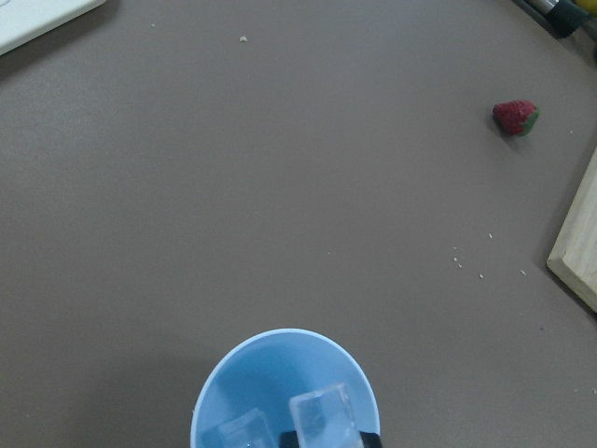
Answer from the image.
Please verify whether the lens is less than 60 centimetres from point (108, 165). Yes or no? Yes
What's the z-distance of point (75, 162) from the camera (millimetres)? Maybe 260 millimetres.
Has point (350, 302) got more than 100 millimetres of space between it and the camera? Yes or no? Yes
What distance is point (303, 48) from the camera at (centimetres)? Roughly 35 centimetres from the viewpoint.
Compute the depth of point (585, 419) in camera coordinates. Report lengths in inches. Roughly 13 inches from the viewpoint.
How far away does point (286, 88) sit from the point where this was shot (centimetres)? Point (286, 88) sits about 33 centimetres away.
